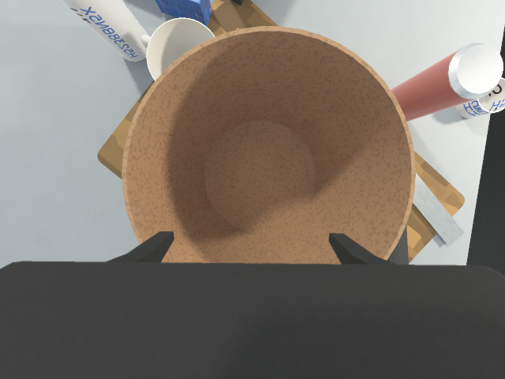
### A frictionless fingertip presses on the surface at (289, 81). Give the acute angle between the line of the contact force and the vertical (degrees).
~83°

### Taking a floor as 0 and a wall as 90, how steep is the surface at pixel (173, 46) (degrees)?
~83°

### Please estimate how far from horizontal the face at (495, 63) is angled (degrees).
~0°

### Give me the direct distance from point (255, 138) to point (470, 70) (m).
~0.247 meters

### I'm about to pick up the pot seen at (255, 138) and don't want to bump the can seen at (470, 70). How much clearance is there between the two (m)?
~0.083 meters

